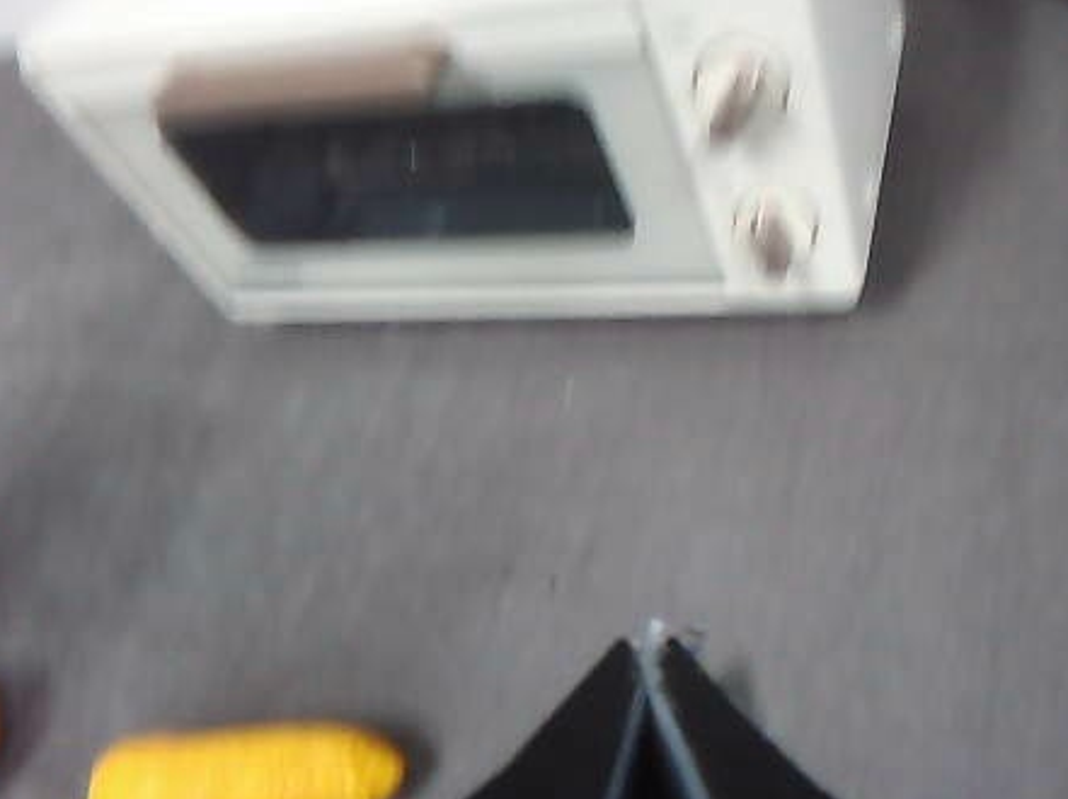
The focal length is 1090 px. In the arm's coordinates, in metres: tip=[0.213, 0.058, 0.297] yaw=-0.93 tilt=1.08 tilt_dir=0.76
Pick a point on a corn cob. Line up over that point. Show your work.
Corn cob: at (240, 785)
Spot straight below the gripper: below the picture
Error right in the picture ≈ -0.218 m
Error up in the picture ≈ 0.110 m
Picture right, in the arm's axes = (cos(yaw), sin(yaw)) = (cos(-0.93), sin(-0.93)) = (0.598, -0.802)
Picture up, in the arm's axes = (-sin(yaw), cos(yaw)) = (0.802, 0.598)
Move = error right · picture right + error up · picture up = -0.218 · (0.598, -0.802) + 0.110 · (0.802, 0.598) = (-0.042, 0.241) m
Target = tip + move = (0.213, 0.058) + (-0.042, 0.241) = (0.171, 0.299) m
Length of the move = √((-0.042)² + 0.241²) = 0.245 m
Lined up to begin with (within 0.02 m)? 0.245 ≥ 0.02, so no
